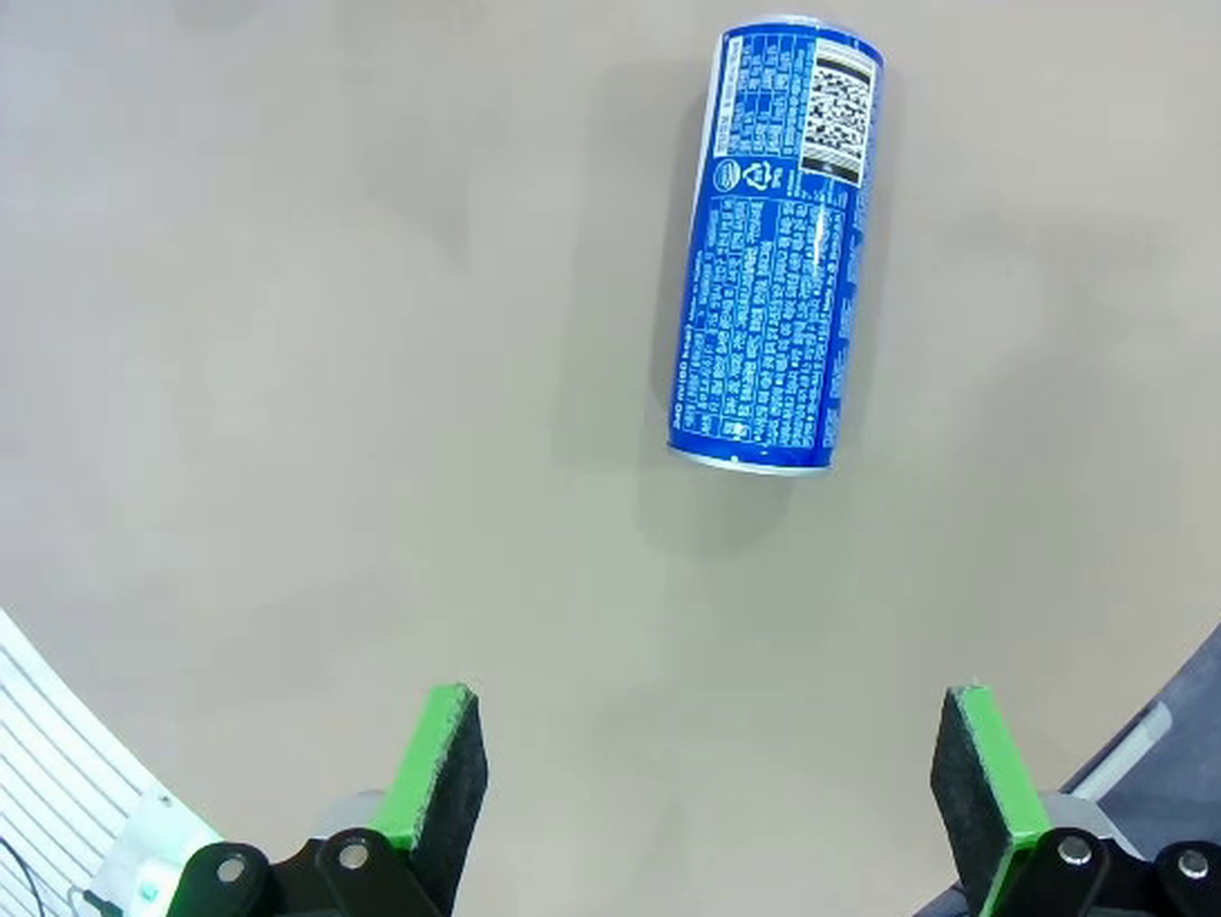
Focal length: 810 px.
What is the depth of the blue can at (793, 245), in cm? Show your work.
Physical size ≈ 4.9 cm
Opposite edges: (692, 233), (858, 254)
Apparent size = √((858 − 692)² + (254 − 233)²) = 167 px
Depth = focal length × physical size ÷ apparent size = 810 × 4.9 ÷ 167 = 23.8 cm
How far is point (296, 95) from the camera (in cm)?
23.6
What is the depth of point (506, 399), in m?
0.270
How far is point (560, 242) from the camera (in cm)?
26.0
